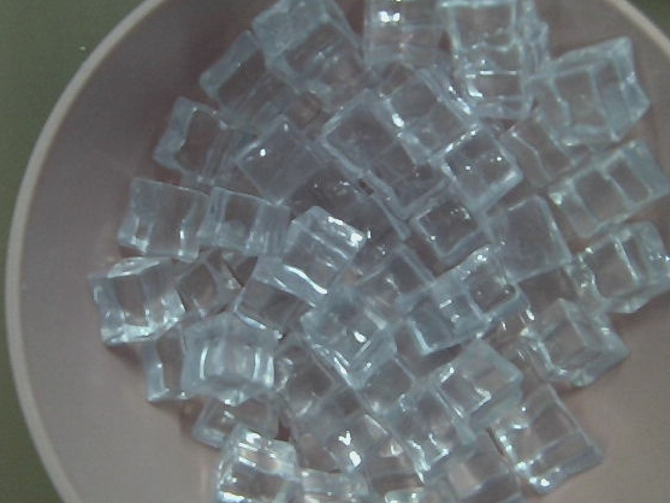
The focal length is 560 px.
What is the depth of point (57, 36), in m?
0.25
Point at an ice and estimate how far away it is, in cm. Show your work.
Position in the image: (623, 181)
Edges: (592, 160), (627, 217)
Apparent size = √((627 − 592)² + (217 − 160)²) = 67 px
Physical size ≈ 2.1 cm
Depth = focal length × physical size ÷ apparent size = 560 × 2.1 ÷ 67 = 17.6 cm
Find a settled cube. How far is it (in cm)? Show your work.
Position in the image: (256, 473)
Edges: (218, 468), (297, 489)
Apparent size = √((297 − 218)² + (489 − 468)²) = 82 px
Physical size ≈ 2.6 cm
Depth = focal length × physical size ÷ apparent size = 560 × 2.6 ÷ 82 = 17.8 cm
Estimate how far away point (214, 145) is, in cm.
18.6
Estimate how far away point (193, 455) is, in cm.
18.7
